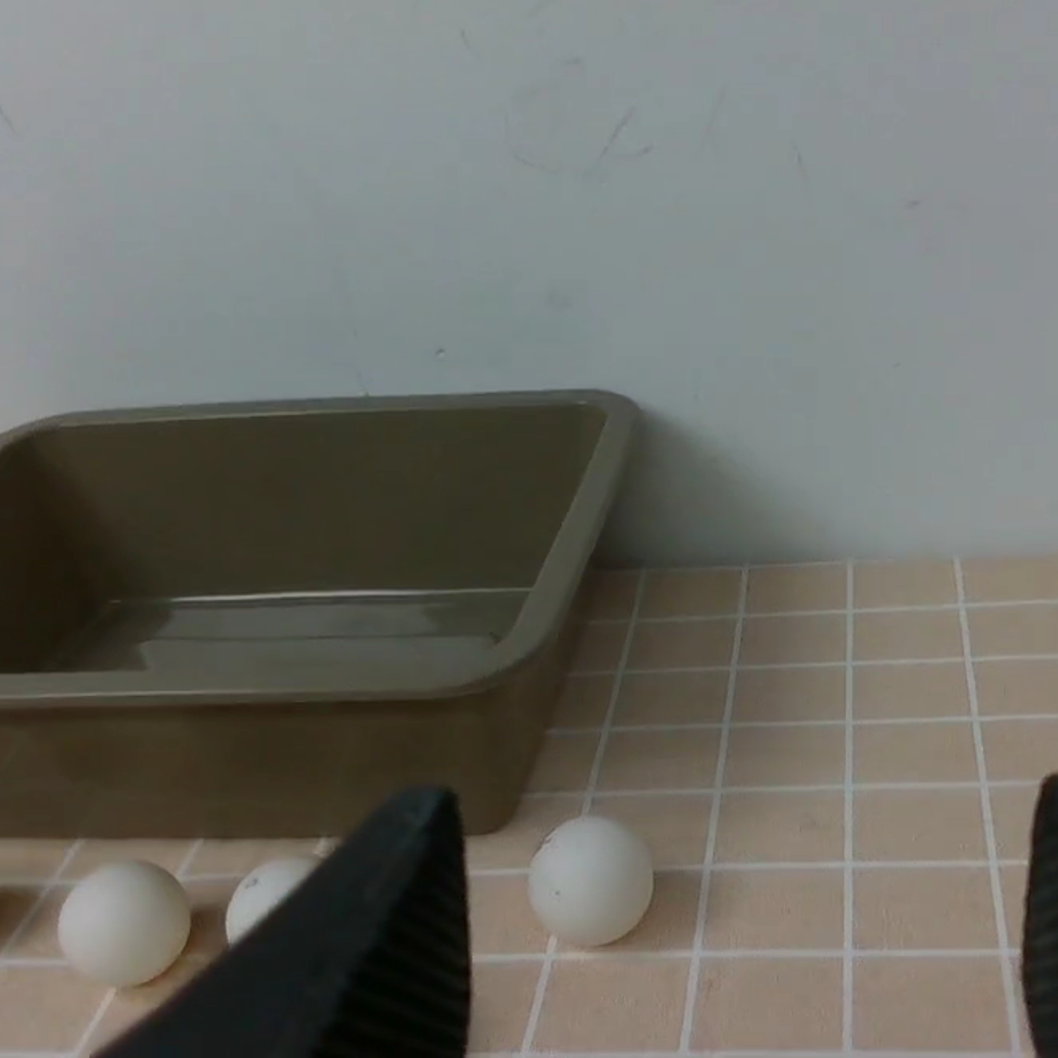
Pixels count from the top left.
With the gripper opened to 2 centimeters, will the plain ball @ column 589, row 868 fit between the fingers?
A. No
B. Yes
A
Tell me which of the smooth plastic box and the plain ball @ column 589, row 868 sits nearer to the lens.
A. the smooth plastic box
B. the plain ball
B
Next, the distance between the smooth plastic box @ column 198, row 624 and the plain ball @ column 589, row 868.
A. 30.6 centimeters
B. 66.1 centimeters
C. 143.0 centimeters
A
